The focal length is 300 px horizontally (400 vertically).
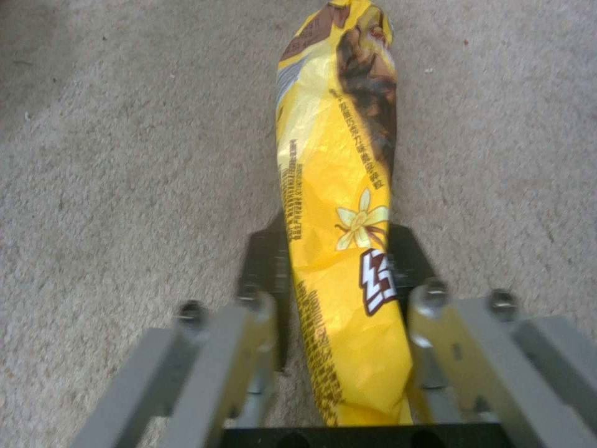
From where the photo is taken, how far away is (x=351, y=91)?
0.111 meters

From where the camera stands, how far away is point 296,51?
127mm

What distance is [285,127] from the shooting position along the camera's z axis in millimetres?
115

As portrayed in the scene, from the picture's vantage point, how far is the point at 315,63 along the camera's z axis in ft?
0.390

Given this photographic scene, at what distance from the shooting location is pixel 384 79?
114 mm

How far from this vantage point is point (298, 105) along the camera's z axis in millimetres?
116

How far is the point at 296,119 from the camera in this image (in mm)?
114

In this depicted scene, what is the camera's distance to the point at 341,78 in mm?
113
